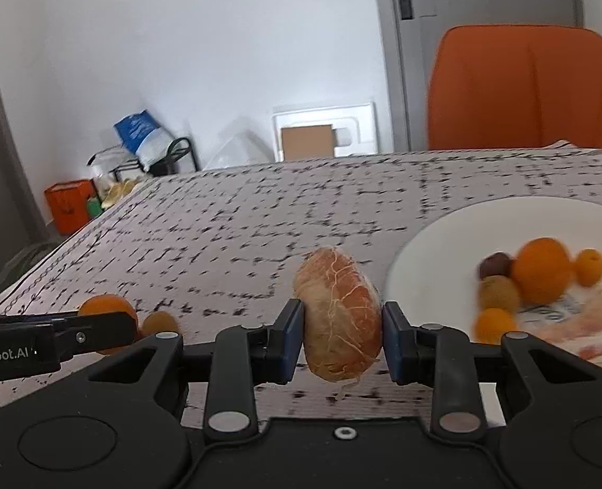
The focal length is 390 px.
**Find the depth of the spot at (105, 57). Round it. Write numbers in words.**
Six feet.

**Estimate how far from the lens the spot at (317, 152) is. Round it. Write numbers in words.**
Six feet.

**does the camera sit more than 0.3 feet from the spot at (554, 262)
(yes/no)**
Yes.

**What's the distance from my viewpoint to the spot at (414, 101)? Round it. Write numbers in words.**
Five feet.

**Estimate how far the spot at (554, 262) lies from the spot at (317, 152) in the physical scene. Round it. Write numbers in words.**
Five feet.

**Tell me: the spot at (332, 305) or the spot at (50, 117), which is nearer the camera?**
The spot at (332, 305).

